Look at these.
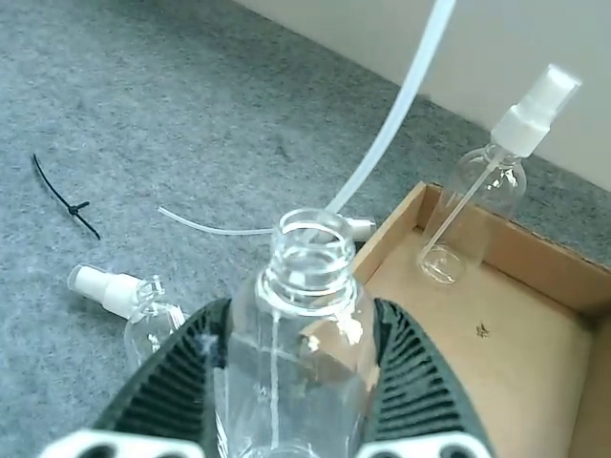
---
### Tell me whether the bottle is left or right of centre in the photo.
Right.

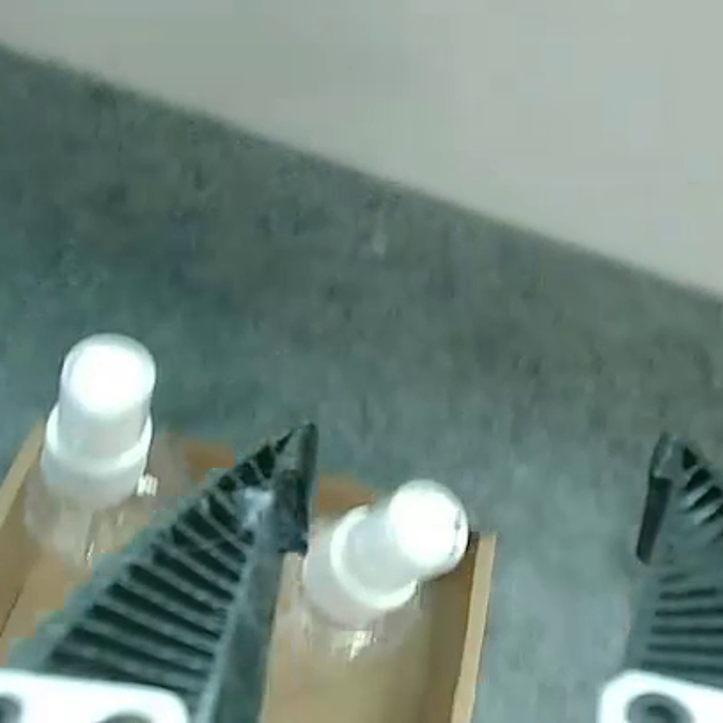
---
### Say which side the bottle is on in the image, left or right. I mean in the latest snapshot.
Left.

